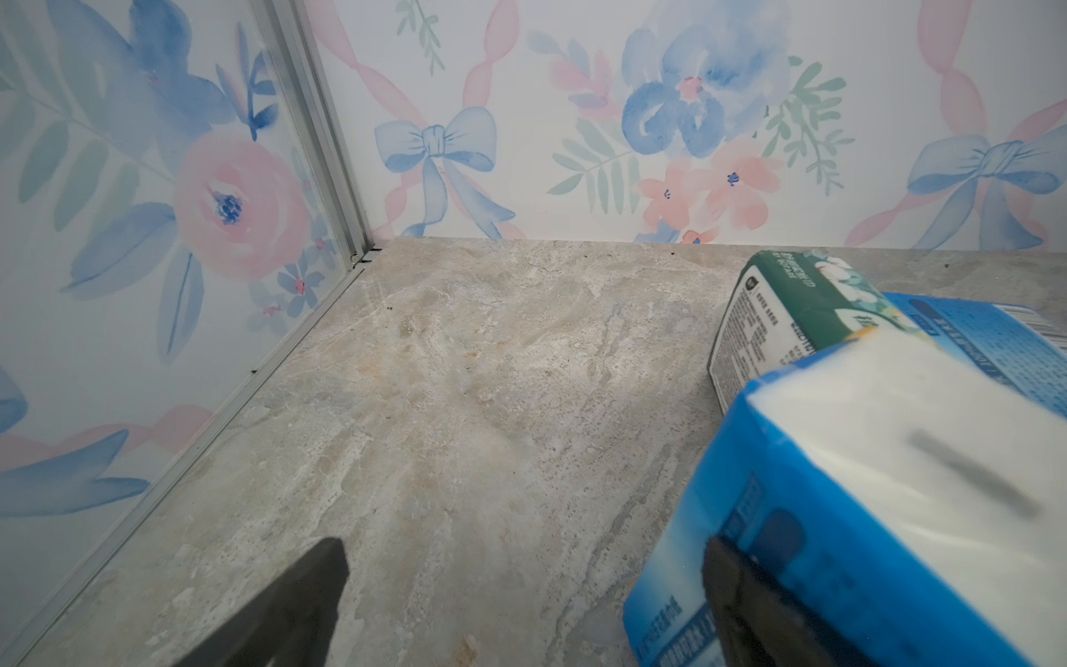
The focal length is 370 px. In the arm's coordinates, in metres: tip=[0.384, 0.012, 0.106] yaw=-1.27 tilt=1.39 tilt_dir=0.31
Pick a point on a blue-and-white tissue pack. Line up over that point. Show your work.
Blue-and-white tissue pack: at (879, 473)
Spot straight below the gripper: below the image
Offset right in the image: about 0.063 m
Offset up in the image: about -0.006 m, after correcting for the viewing angle (in raw pixels, the point is above the landing spot)
Image right, in the arm's axes = (cos(yaw), sin(yaw)) = (cos(-1.27), sin(-1.27)) = (0.296, -0.955)
Image up, in the arm's axes = (-sin(yaw), cos(yaw)) = (0.955, 0.296)
Move = offset right * image right + offset up * image up = 0.063 * (0.296, -0.955) + (-0.006) * (0.955, 0.296) = (0.013, -0.062) m
New position = tip + move = (0.384, 0.012) + (0.013, -0.062) = (0.397, -0.050) m
Length of the move = sqrt(0.013^2 + (-0.062)^2) = 0.063 m
Already lined up (within 0.02 m)? 0.063 >= 0.02, so no
